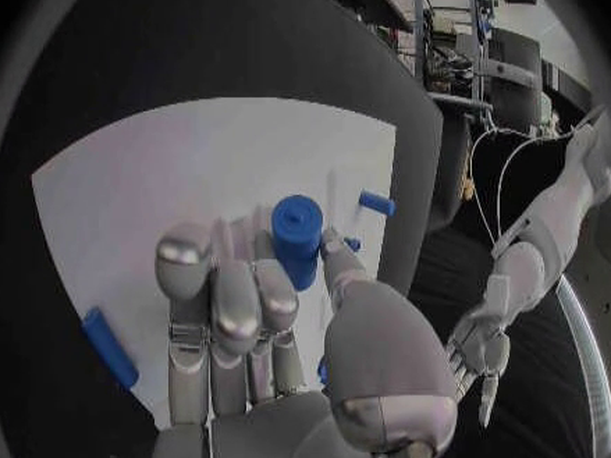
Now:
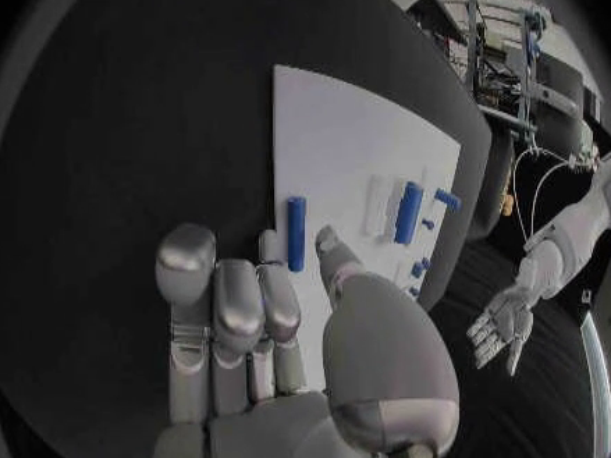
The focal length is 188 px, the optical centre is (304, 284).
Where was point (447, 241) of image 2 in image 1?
[398, 254]
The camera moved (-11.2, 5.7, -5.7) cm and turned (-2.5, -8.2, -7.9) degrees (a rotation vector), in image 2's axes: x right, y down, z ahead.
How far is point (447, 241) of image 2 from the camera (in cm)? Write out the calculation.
Same point in image 1: (398, 254)
Lens distortion: too large to triangulate
Depth by eye ~ 43.6 cm
